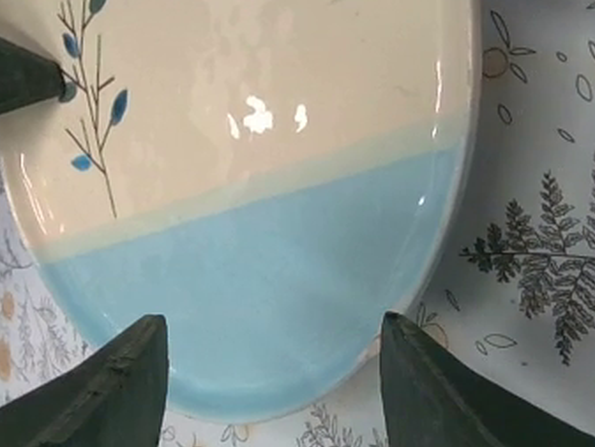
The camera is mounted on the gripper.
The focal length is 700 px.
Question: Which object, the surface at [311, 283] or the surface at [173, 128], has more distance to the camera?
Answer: The surface at [173, 128] is deeper.

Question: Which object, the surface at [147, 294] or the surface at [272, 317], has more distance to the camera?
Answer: The surface at [147, 294] is deeper.

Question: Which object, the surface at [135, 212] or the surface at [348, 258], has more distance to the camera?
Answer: The surface at [135, 212] is deeper.

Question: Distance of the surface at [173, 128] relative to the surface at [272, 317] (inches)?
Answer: ~2.6 inches

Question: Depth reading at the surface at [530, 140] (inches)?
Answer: The depth is 7.1 inches.

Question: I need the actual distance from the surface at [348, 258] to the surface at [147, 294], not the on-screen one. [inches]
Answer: approx 3.4 inches

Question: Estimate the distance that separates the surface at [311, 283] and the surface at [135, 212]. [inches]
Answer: It's about 3.1 inches.

